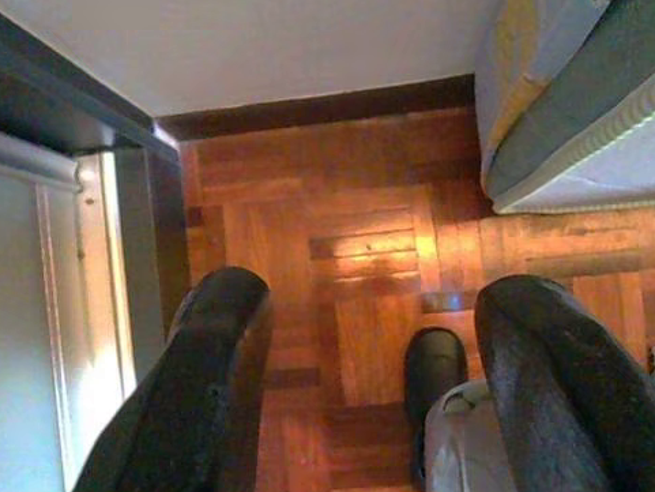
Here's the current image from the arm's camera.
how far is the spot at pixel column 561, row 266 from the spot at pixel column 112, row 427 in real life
roughly 64.8 cm
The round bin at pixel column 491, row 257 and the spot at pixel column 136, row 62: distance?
I can't tell, because I don't see any round bin.
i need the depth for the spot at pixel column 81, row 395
roughly 55.6 cm
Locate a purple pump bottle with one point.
I don't see a purple pump bottle.
